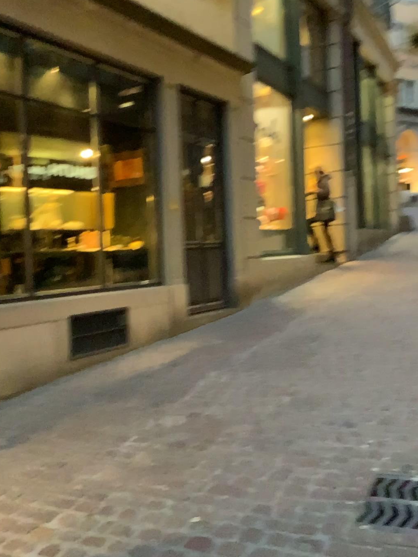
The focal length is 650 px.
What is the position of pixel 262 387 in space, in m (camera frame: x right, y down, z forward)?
(0.35, 0.71, 4.28)

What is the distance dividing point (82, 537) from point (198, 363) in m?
2.46

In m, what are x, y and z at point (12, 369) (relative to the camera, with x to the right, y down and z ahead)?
(-1.34, 0.62, 4.50)

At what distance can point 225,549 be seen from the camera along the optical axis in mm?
2392

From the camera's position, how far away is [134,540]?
2.49m

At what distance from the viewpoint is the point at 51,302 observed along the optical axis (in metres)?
4.85

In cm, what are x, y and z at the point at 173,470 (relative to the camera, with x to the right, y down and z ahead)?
(-16, 89, 310)

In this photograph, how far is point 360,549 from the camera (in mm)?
2341

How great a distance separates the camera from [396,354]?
188 inches

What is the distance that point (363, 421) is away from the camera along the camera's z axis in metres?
3.58

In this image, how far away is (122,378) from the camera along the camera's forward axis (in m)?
4.65

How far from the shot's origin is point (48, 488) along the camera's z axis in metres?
2.97

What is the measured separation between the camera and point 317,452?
10.6 ft
